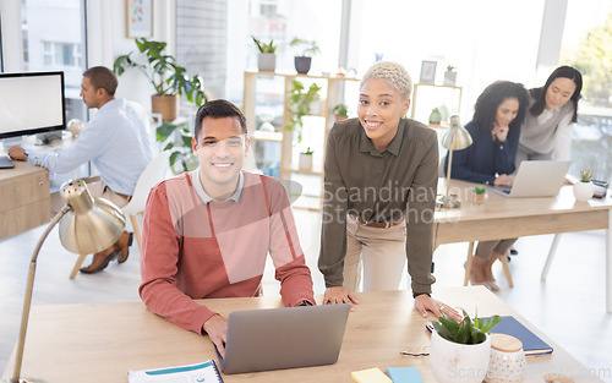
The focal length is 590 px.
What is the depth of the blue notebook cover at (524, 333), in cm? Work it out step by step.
Edge pixels: (498, 322), (551, 353)
Physical span ≈ 16.6 cm
Span in pixels = √((551 − 498)² + (353 − 322)²) = 61 px
Depth = focal length × physical span ÷ span in pixels = 590 × 16.6 ÷ 61 = 160.6 cm
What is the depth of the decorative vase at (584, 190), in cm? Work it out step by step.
Edge pixels: (572, 190), (594, 190)
Physical span ≈ 12.1 cm
Span in pixels = 594 − 572 = 22 px
Depth = focal length × physical span ÷ span in pixels = 590 × 12.1 ÷ 22 = 324.5 cm
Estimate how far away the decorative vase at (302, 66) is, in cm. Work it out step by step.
Edge pixels: (303, 55), (303, 74)
Physical span ≈ 15.3 cm
Span in pixels = 74 − 55 = 19 px
Depth = focal length × physical span ÷ span in pixels = 590 × 15.3 ÷ 19 = 475.1 cm
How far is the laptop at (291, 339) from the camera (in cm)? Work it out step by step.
Edge pixels: (216, 353), (341, 345)
Physical span ≈ 28.5 cm
Span in pixels = √((341 − 216)² + (353 − 345)²) = 125 px
Depth = focal length × physical span ÷ span in pixels = 590 × 28.5 ÷ 125 = 134.5 cm
